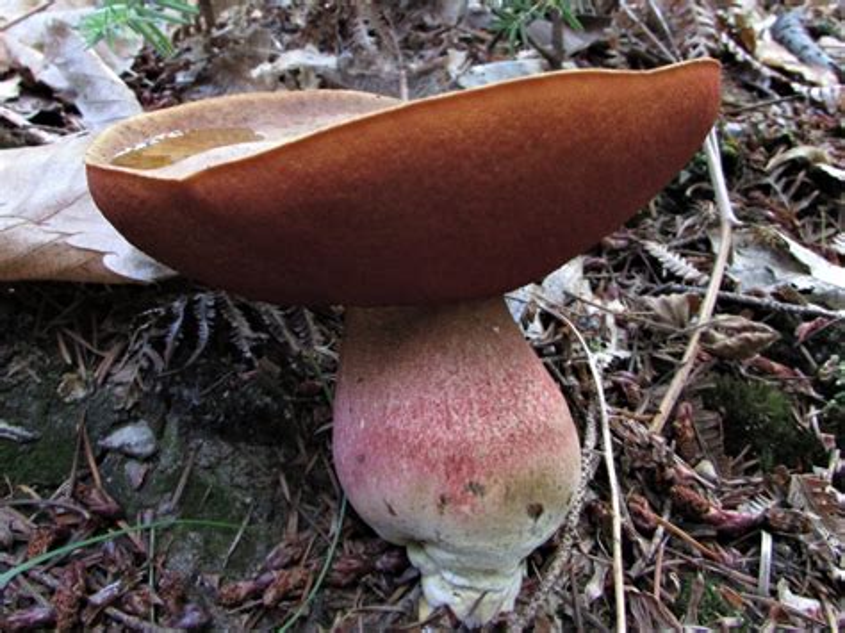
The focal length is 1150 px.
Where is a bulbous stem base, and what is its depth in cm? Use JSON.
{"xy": [455, 444], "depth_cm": 24.4}
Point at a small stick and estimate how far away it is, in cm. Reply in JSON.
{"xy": [712, 289], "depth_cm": 32.9}
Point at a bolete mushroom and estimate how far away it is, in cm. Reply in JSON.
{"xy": [419, 275], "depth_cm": 22.8}
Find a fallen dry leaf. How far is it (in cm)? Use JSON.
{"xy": [737, 337], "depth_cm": 31.3}
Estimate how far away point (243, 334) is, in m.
0.29
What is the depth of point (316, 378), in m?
0.29
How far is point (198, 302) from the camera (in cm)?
29.2
